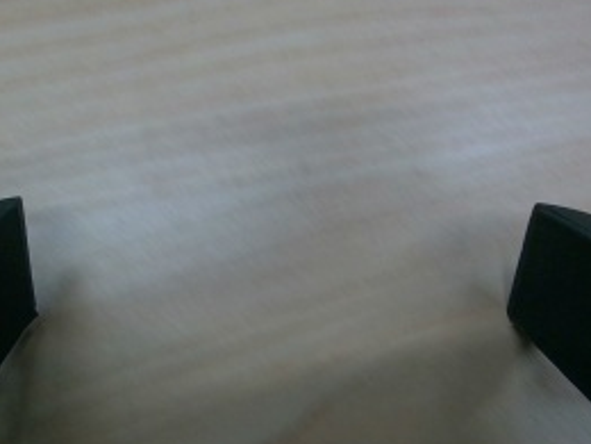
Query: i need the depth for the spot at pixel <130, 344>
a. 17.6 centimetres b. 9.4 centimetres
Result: b
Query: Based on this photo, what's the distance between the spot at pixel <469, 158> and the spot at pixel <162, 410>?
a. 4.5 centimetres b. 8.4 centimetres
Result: b
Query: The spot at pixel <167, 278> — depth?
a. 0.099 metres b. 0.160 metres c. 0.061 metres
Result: a
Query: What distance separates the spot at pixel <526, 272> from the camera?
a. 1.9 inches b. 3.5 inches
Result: b
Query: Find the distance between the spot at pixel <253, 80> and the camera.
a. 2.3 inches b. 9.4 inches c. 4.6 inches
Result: c
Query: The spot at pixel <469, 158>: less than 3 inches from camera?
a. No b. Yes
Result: a
